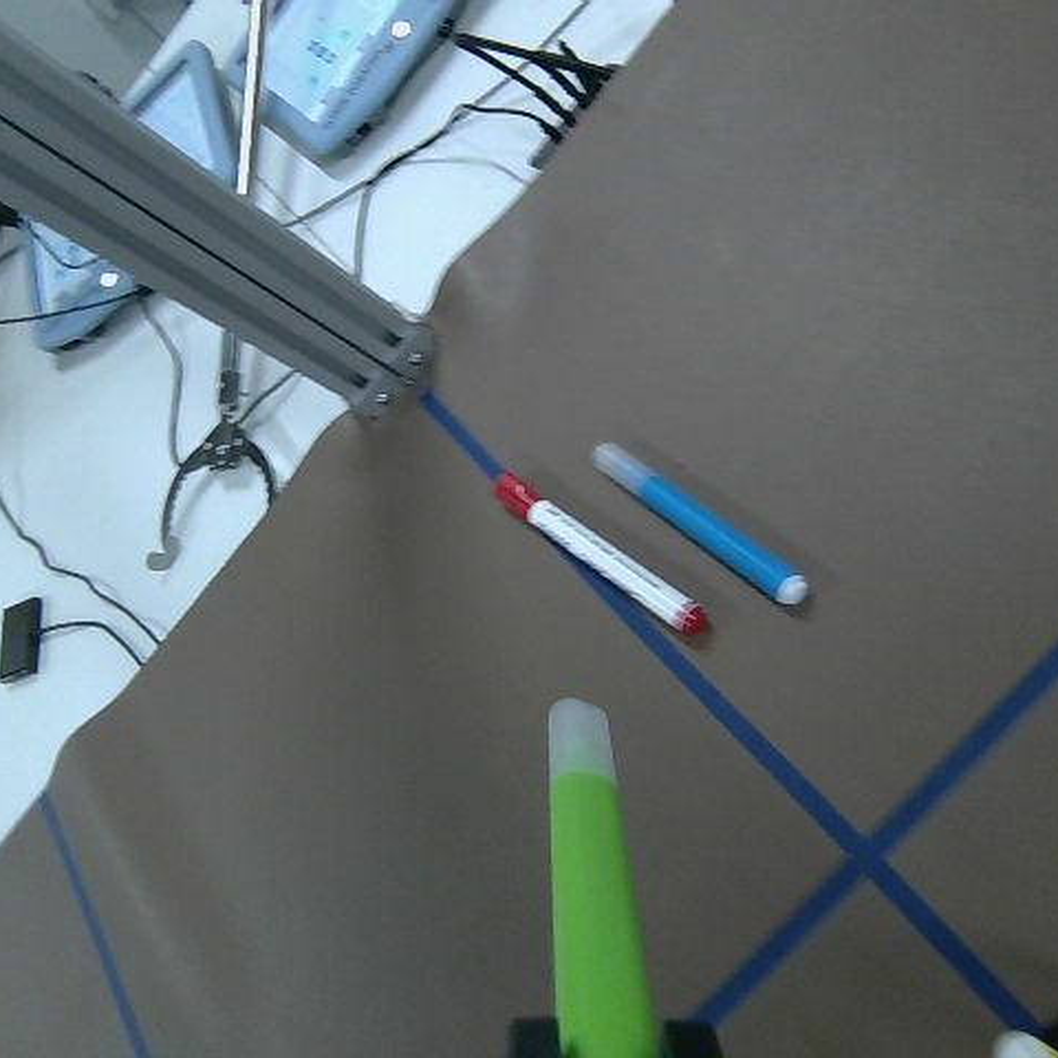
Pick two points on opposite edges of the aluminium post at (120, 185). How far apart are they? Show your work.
Physical size ~ 6.1 cm
Edges: (85, 247), (151, 132)
Apparent size = sqrt((151 - 85)**2 + (247 - 132)**2) = 133 px
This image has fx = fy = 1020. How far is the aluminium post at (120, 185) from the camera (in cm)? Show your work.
Depth = focal length * physical size / apparent size = 1020 * 6.1 / 133 = 46.8 cm
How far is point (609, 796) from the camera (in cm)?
20.3
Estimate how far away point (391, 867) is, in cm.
54.4
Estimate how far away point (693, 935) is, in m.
0.450
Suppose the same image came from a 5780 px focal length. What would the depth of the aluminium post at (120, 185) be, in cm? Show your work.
Depth = focal length * physical size / apparent size = 5780 * 6.1 / 133 = 265.1 cm
